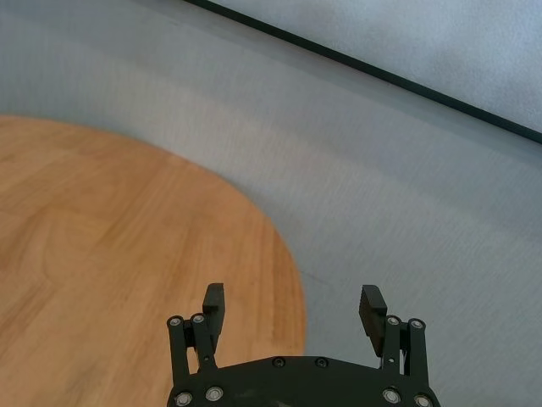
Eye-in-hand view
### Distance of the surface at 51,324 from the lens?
261mm

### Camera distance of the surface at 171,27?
512mm

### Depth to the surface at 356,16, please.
425mm

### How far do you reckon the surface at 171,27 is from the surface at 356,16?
280mm

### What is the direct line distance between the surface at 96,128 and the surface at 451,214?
634mm

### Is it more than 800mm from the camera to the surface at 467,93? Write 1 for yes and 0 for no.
0

